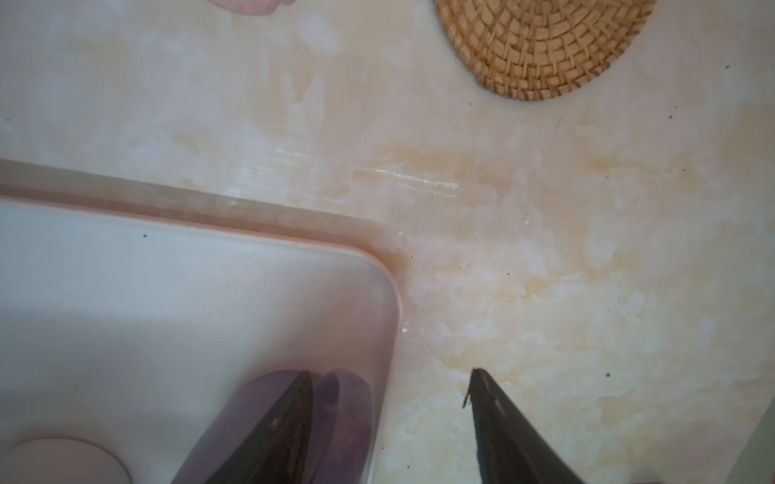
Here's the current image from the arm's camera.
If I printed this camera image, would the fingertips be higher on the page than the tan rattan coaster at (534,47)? No.
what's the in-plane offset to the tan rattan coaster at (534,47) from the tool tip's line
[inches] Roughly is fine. The move is 3 inches to the right and 4 inches up.
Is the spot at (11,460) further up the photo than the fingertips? No.
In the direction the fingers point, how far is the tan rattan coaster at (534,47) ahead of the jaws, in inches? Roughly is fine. Roughly 3 inches.
